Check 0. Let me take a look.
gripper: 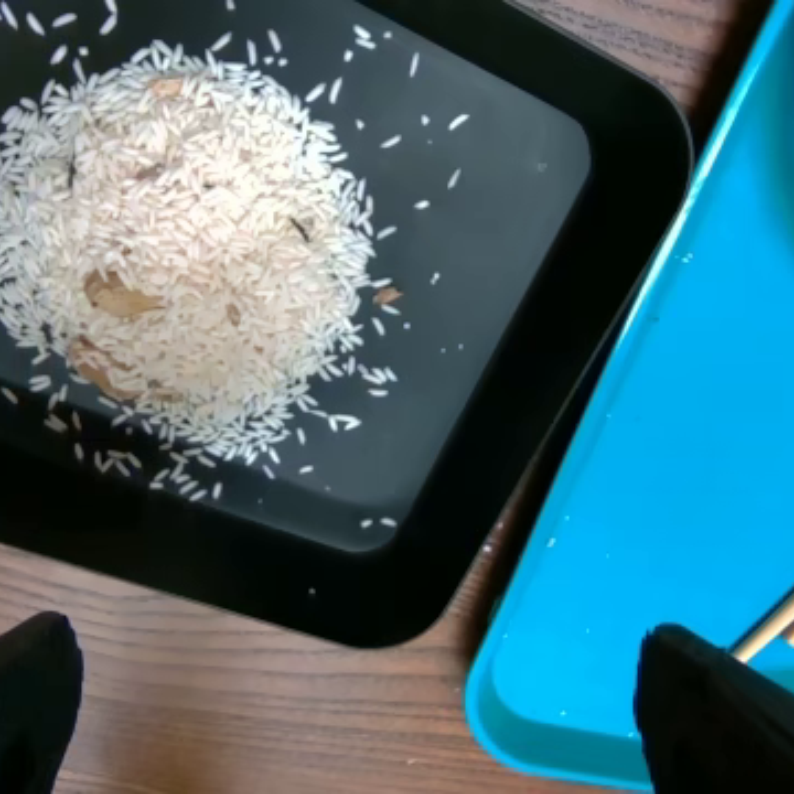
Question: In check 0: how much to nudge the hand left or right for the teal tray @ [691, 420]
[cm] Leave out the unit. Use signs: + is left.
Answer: -11.9

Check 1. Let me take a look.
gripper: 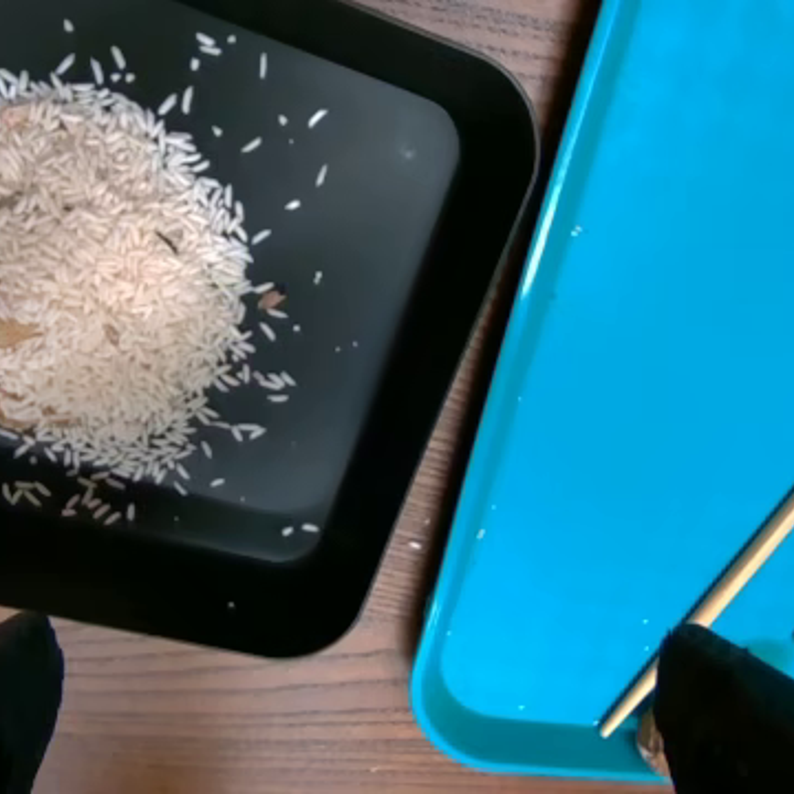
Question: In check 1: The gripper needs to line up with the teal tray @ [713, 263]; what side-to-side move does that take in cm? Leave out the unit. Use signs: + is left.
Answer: -11.8

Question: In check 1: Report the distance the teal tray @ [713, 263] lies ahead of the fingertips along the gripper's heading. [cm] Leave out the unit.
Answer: 16.5

